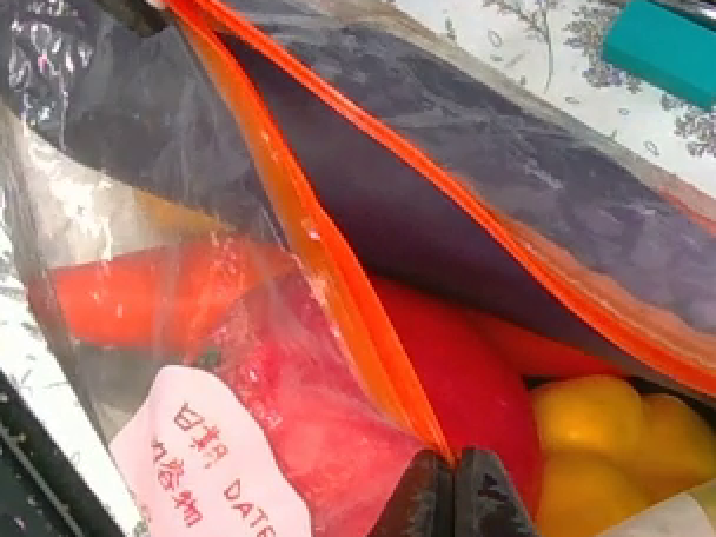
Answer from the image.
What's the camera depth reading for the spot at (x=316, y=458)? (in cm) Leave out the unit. 16.6
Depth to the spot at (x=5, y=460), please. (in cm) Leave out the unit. 40.1
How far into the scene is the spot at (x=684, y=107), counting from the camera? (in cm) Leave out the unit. 39.7
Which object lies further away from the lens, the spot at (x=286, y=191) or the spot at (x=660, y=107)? spot at (x=660, y=107)
